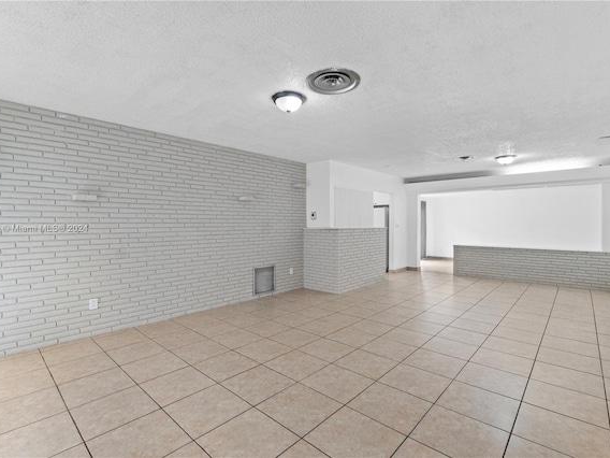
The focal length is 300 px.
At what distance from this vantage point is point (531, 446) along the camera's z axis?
1931mm

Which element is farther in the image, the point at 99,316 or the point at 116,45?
the point at 99,316

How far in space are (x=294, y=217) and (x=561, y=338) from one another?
447 cm

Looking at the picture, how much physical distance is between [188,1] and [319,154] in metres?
4.05

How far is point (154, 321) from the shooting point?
420 centimetres

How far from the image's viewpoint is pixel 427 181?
28.6ft

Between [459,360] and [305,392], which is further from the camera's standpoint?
[459,360]

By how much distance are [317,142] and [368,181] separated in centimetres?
297

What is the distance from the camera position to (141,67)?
8.09 ft

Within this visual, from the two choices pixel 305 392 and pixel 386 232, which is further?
pixel 386 232

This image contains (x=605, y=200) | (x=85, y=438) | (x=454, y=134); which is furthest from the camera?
(x=605, y=200)

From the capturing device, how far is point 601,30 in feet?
6.83

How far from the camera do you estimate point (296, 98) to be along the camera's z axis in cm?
299

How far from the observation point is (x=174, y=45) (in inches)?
85.1

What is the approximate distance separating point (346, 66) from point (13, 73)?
2.88 m

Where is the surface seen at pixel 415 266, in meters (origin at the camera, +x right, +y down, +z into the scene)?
(3.27, 1.10, 9.15)

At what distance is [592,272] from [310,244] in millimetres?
5856

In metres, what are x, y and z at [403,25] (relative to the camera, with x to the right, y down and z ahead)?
(0.63, -1.32, 1.98)

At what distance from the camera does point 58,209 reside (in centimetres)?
340

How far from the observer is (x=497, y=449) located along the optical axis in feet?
6.20

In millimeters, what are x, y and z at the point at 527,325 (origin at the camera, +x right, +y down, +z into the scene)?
(3015, 1304, 4221)

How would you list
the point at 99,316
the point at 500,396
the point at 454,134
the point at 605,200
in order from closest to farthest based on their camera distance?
the point at 500,396 → the point at 99,316 → the point at 454,134 → the point at 605,200

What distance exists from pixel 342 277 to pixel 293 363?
321 cm
